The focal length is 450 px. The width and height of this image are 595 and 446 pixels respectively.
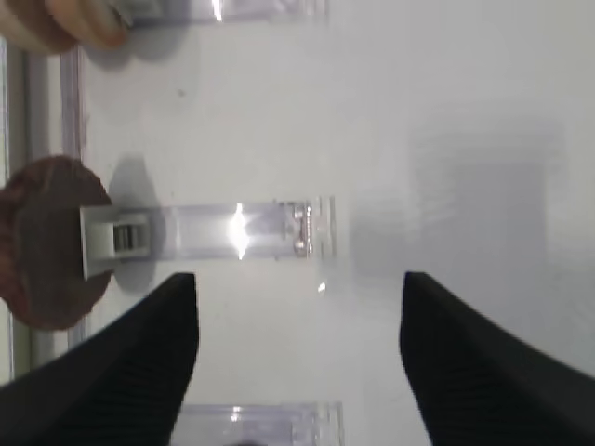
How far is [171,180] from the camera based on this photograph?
0.966 feet

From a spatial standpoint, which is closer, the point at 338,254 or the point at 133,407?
the point at 133,407

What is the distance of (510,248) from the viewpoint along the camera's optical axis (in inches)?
10.72

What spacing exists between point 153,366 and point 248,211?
0.201 meters

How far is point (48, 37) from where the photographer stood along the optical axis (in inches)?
9.54

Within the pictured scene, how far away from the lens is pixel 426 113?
0.277 m

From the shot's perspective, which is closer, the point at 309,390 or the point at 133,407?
the point at 133,407

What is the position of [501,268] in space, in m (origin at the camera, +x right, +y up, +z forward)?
(0.120, -0.035, 0.273)

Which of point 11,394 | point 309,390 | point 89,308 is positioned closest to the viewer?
point 11,394

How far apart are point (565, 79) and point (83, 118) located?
0.300 metres

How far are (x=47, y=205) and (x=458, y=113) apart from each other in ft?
0.765

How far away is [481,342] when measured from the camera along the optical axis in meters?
0.082

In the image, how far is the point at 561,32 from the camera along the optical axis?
268mm

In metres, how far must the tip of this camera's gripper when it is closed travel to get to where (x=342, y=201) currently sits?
0.165

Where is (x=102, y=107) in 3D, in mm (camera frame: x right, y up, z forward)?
(-129, 66, 299)

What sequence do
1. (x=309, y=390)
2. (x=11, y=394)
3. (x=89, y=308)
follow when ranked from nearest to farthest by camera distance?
(x=11, y=394) < (x=89, y=308) < (x=309, y=390)

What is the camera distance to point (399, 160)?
10.98 inches

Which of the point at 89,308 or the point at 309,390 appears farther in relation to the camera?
the point at 309,390

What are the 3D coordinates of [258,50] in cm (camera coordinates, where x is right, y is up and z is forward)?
(-2.6, 10.0, 28.7)

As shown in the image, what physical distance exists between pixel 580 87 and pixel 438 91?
8.1 centimetres

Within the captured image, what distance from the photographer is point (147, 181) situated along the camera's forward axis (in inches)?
11.66

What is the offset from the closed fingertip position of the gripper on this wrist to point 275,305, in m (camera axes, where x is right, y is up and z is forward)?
(-0.015, -0.036, 0.166)

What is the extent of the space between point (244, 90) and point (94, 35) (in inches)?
3.47

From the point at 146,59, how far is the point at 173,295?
9.30 inches

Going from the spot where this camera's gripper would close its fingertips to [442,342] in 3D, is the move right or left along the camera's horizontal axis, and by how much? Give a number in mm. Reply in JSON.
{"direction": "right", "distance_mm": 29}

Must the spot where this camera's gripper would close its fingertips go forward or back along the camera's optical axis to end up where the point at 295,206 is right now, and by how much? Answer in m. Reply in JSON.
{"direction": "forward", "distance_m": 0.163}

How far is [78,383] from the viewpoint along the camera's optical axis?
6.8 cm
